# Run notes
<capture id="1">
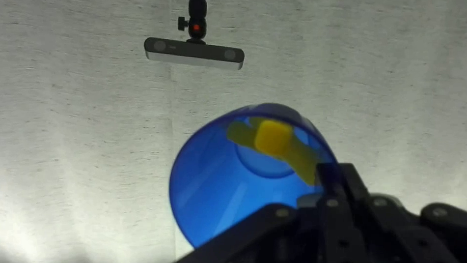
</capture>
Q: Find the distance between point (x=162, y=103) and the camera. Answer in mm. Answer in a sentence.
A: The camera sees point (x=162, y=103) at a depth of 1145 mm.
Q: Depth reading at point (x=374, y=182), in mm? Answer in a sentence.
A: The range from the camera to point (x=374, y=182) is 1280 mm.
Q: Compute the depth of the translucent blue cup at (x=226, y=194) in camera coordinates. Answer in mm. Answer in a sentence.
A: The translucent blue cup at (x=226, y=194) lies at roughly 193 mm from the camera.
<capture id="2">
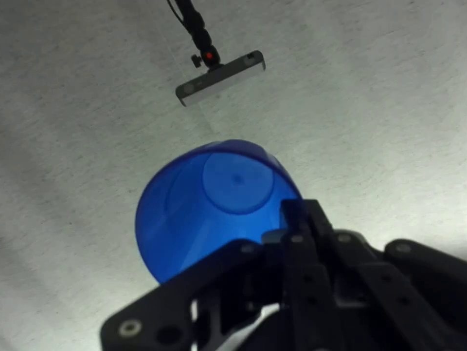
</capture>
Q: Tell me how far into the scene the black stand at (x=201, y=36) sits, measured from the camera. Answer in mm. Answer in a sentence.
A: Seen from the camera, the black stand at (x=201, y=36) lies at a depth of 639 mm.
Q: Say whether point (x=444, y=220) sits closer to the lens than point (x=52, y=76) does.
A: no
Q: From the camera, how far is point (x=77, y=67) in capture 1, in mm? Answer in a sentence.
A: From the lens, point (x=77, y=67) in capture 1 is about 1098 mm away.
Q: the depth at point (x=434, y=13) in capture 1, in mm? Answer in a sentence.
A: Point (x=434, y=13) in capture 1 is at a depth of 976 mm.
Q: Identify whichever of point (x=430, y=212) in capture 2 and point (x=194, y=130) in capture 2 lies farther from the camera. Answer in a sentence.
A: For point (x=430, y=212) in capture 2 versus point (x=194, y=130) in capture 2, the deeper object is point (x=430, y=212) in capture 2.
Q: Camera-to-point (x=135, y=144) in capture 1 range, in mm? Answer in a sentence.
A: Measured from the camera, point (x=135, y=144) in capture 1 is 1222 mm away.
